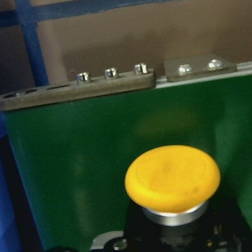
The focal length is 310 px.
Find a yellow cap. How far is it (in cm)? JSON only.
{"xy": [172, 175], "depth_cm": 13.8}
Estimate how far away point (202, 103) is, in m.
0.146
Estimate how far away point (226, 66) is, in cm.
14.8
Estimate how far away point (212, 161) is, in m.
0.144
